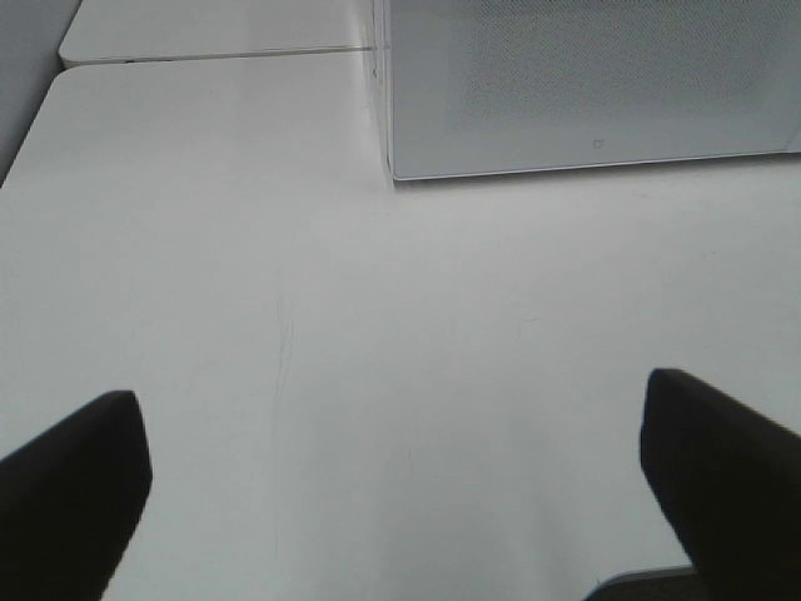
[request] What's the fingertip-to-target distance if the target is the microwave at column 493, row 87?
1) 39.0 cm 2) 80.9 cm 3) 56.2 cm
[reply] 1
